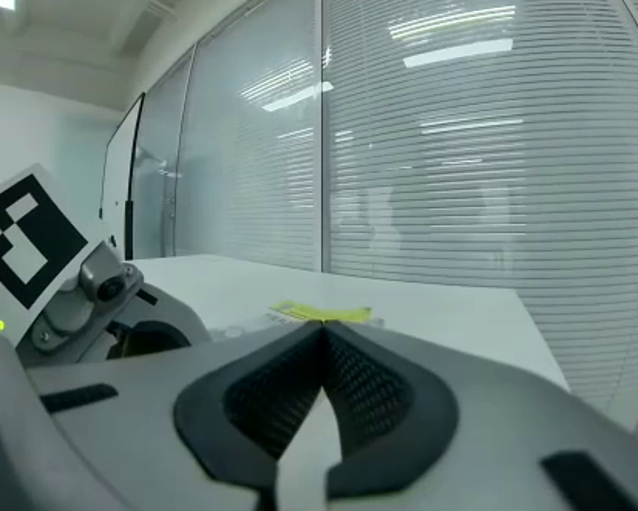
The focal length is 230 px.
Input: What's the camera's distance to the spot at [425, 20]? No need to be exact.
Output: Around 0.44 metres
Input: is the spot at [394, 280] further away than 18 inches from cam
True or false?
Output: True
